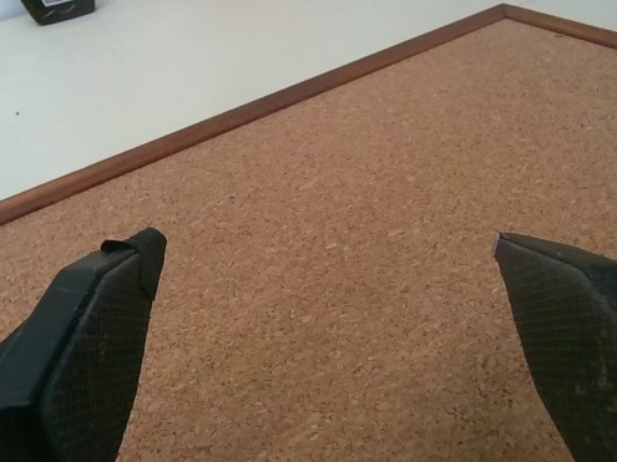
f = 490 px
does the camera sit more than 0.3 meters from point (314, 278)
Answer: nope
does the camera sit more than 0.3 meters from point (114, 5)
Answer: yep
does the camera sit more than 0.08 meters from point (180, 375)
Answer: yep
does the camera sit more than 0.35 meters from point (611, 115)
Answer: nope
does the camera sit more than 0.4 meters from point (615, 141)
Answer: nope
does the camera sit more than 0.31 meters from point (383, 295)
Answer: nope
